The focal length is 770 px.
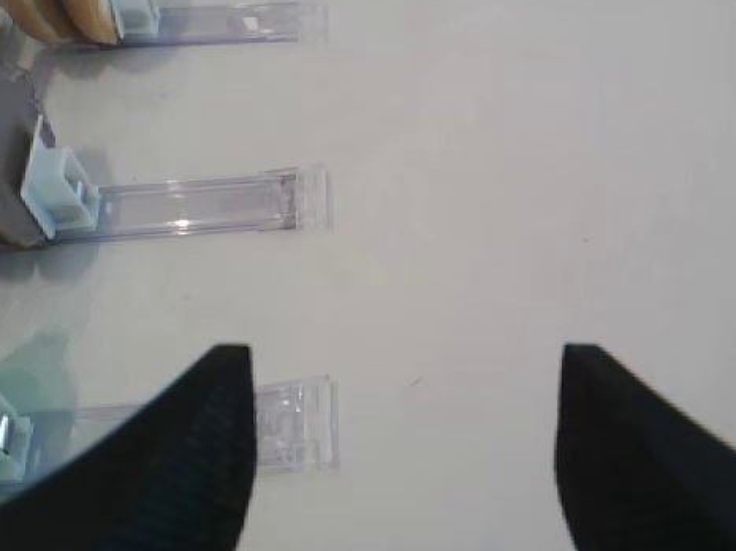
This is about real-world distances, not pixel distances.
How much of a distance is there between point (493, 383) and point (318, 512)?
3.64 inches

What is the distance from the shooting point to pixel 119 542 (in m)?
0.070

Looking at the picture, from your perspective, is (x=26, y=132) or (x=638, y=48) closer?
(x=26, y=132)

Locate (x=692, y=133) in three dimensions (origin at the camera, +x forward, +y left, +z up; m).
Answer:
(0.423, -0.182, 0.079)

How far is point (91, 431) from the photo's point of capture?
0.345m

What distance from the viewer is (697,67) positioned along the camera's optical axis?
0.452m

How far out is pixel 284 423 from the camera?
0.341 m

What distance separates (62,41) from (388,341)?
26.4cm

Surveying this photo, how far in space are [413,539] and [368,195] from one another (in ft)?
0.582

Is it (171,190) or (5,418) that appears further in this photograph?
(171,190)

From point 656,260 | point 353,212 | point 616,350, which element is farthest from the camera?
point 353,212

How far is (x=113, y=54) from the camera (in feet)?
1.580

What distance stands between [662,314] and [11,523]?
1.097 feet

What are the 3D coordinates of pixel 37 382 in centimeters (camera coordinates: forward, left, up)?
(35.9, 14.7, -4.7)

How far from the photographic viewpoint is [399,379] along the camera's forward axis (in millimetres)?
350

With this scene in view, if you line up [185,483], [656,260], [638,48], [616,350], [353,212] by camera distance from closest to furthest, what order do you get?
[185,483] → [616,350] → [656,260] → [353,212] → [638,48]

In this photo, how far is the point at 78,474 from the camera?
83 millimetres

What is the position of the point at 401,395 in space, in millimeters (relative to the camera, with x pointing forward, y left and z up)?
(345, -15, -53)

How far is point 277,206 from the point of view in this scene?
408 mm

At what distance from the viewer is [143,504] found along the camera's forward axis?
0.253 feet

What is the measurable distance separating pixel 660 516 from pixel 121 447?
0.058m

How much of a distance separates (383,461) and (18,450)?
15.0 cm

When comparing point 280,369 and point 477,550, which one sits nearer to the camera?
point 477,550
